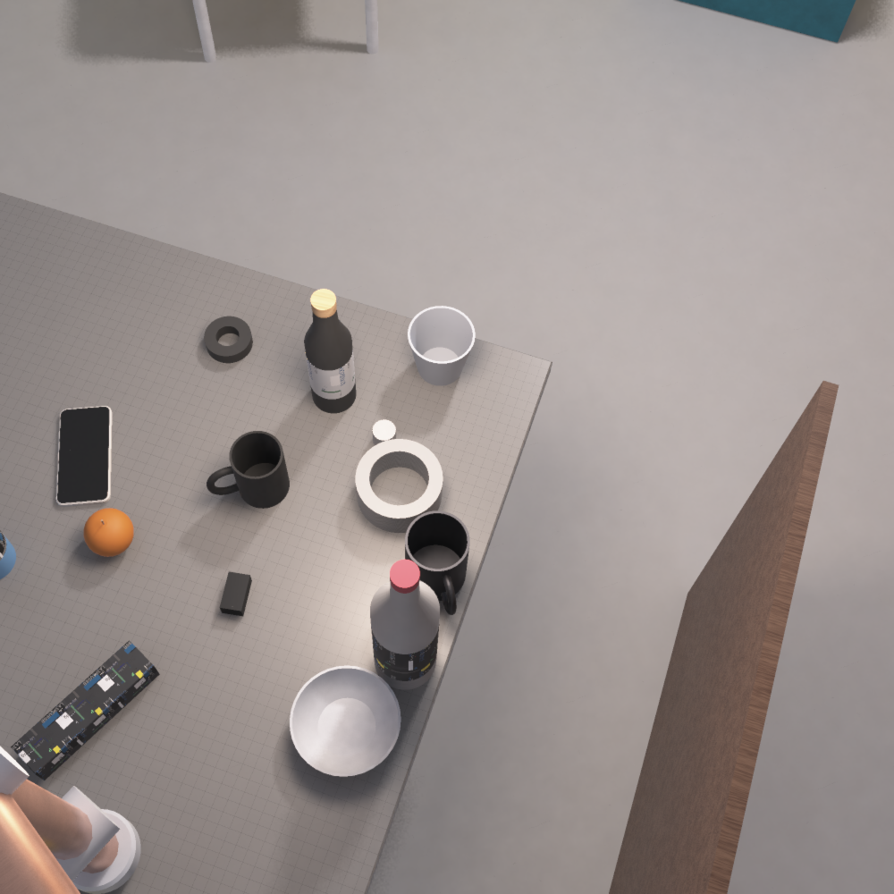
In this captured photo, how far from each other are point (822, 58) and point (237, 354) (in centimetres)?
187.1

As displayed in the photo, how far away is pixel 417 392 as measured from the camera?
160.8 cm

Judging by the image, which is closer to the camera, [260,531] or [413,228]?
[260,531]

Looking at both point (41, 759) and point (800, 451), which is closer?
point (41, 759)

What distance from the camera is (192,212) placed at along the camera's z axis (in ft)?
8.39

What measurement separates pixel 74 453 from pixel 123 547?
165mm

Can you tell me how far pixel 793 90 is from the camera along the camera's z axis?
9.072 ft

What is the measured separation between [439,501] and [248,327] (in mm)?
370

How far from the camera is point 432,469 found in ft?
4.93

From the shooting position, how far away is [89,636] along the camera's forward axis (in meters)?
1.44

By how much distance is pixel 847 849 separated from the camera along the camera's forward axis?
200.5 cm

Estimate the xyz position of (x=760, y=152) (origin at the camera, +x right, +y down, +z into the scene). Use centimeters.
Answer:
(71.3, -67.0, 267.9)

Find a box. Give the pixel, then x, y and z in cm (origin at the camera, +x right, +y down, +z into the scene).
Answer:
(85, 711), at (-41.8, 30.6, 136.2)

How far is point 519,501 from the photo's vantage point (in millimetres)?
2276

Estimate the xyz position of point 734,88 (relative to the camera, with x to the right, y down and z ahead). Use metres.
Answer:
(0.674, -0.839, 2.762)

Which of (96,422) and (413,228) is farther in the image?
(413,228)

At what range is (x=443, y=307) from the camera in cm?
157.1

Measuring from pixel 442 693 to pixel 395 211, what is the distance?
1.07 meters
